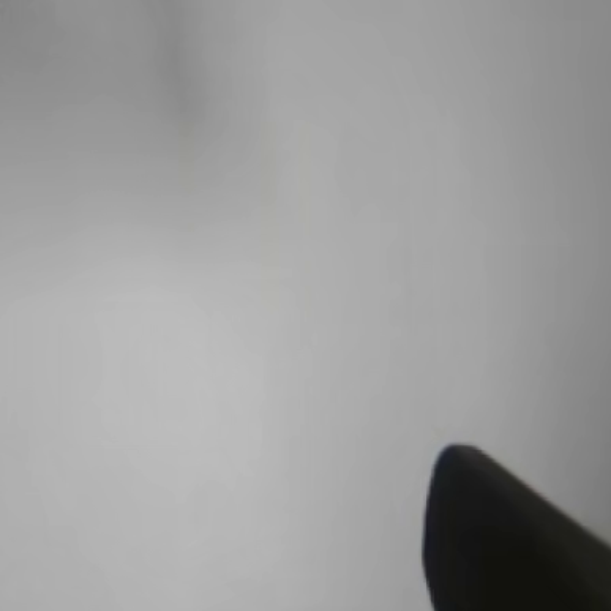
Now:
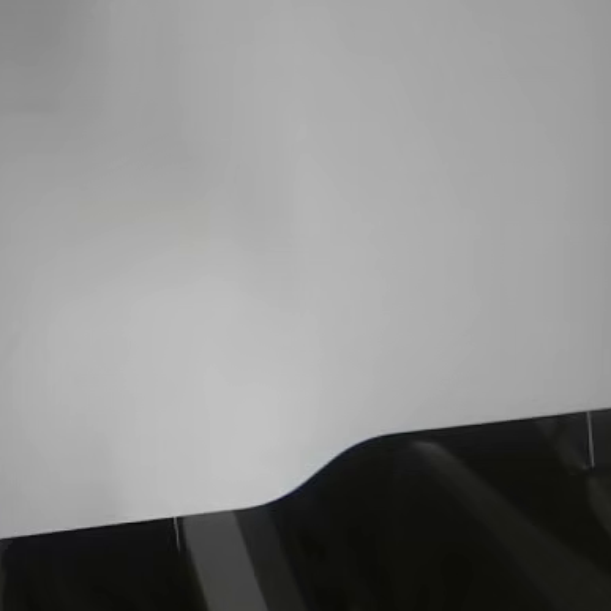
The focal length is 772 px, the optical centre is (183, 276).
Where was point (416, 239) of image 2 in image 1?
[237, 424]
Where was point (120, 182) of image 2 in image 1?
out of view
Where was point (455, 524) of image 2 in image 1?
on the gripper
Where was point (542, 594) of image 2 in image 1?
on the gripper
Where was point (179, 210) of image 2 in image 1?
out of view
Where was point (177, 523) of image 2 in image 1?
out of view
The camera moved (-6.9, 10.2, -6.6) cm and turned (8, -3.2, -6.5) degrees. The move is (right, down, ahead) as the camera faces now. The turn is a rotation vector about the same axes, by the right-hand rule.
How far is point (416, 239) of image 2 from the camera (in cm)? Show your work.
Same point in image 1: (237, 424)
Lens distortion: small
Without the rotation = (237, 424) rotated by (-8, 3.2, 6.5) degrees = (259, 548)
Shift in y = 548 - 239 = 309 px
Pixels from centre = 548 - 276 = 272 px
Depth = (focal length * move down - pixels from centre * move ahead) / shift = (772 * 10.2 - 272 * (-6.6)) / 309 = (7874.4 - (-1795.2)) / 309 = 9669.6 / 309 = 31.3 cm
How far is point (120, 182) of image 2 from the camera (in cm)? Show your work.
Same point in image 1: out of view, so can't triangulate
Estimated depth: about 32.2 cm
